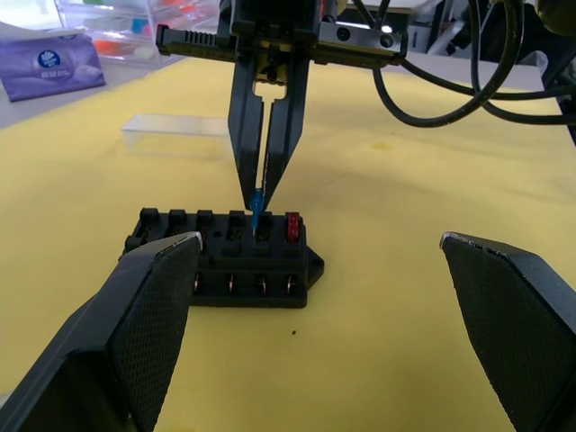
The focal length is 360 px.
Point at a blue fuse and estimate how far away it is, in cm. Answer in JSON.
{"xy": [256, 202], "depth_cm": 18.5}
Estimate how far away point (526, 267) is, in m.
0.07
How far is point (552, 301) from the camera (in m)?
0.06
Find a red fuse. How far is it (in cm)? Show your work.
Location: (292, 231)
Edge pixels: (292, 212), (292, 241)
Apparent size = 241 - 212 = 29 px
Actual size ≈ 1.5 cm
Distance from the camera = focal length · actual size / apparent size = 360 · 1.5 / 29 = 18.6 cm
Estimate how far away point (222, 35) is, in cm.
17.3
